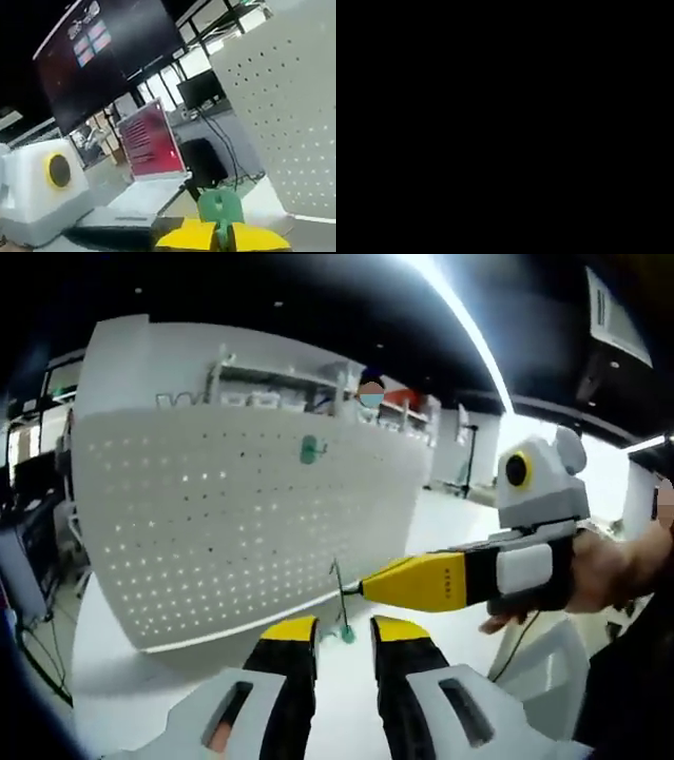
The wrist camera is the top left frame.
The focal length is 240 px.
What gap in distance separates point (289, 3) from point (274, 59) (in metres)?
2.626

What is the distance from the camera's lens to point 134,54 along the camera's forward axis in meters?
0.629

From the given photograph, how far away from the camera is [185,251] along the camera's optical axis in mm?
77

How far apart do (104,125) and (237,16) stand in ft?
10.720

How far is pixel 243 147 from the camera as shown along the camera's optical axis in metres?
2.482

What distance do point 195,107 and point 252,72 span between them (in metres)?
2.714

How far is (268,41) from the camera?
11.54 inches

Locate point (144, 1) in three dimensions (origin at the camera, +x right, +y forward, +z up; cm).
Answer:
(-7.4, 56.9, 32.0)

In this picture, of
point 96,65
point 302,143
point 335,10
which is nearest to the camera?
point 335,10

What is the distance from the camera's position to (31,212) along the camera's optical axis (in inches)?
4.94

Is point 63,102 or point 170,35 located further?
point 63,102

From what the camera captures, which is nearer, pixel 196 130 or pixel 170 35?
pixel 170 35

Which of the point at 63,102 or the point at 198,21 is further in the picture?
the point at 198,21

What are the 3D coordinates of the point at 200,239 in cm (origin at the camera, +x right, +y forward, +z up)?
(1.1, 8.4, -4.4)

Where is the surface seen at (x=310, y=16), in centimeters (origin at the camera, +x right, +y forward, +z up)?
(16.2, 22.4, 13.0)

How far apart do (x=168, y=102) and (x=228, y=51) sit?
544.4 cm

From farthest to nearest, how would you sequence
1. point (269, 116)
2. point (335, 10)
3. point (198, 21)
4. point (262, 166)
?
point (198, 21)
point (262, 166)
point (269, 116)
point (335, 10)

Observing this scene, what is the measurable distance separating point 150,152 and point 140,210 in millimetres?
214

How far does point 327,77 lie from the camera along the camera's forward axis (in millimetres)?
245

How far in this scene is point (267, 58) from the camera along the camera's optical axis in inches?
12.17

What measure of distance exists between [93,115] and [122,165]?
13.344 ft

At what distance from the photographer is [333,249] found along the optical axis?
291mm

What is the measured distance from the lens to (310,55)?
250 mm
